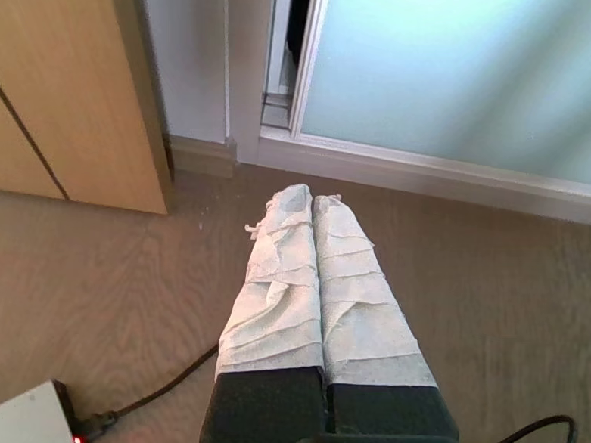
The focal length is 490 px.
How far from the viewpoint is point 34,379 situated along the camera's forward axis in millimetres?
623

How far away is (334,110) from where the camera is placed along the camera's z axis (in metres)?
0.695

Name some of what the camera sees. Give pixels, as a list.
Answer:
- black cable [153,394]

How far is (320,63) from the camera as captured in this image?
61.7cm

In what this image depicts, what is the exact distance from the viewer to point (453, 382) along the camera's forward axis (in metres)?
0.699

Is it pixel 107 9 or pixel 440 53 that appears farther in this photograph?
pixel 440 53

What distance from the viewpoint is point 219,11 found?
0.524m

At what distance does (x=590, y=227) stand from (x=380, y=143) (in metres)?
0.393

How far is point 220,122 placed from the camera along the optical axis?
70.2 centimetres

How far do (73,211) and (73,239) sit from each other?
0.046 meters

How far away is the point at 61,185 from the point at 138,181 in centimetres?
12.8

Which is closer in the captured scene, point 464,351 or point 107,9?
point 107,9

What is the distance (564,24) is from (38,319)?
2.400ft

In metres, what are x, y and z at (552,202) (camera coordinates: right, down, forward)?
(0.410, -0.030, 0.809)

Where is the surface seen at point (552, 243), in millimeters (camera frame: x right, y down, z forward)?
(415, 35, 817)

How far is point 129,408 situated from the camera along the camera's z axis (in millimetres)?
621

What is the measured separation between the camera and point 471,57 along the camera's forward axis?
582 mm
